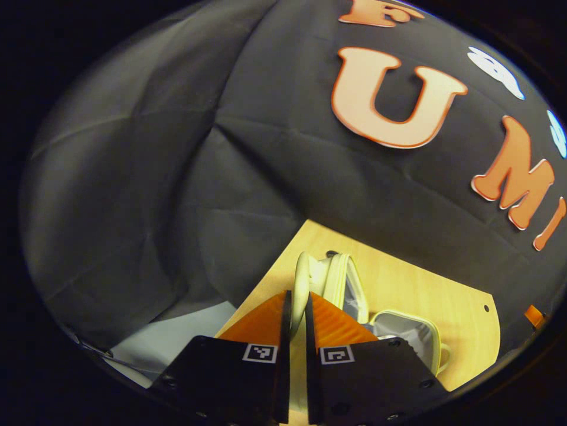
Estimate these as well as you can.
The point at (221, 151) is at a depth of 59cm.
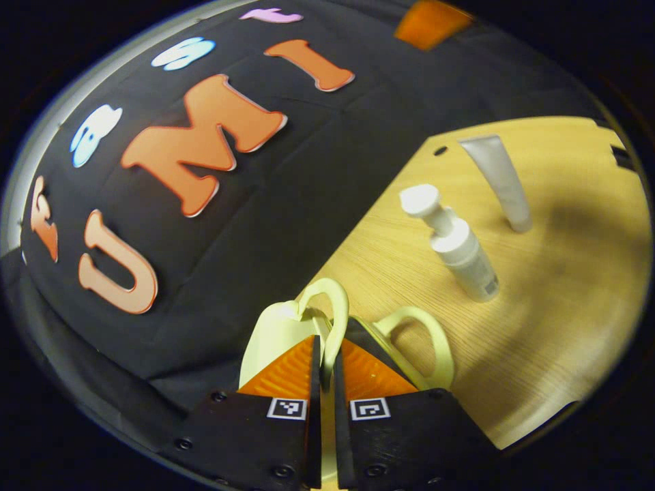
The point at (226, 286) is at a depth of 61cm.
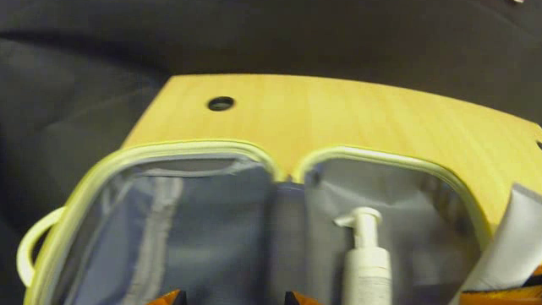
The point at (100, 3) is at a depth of 37cm.
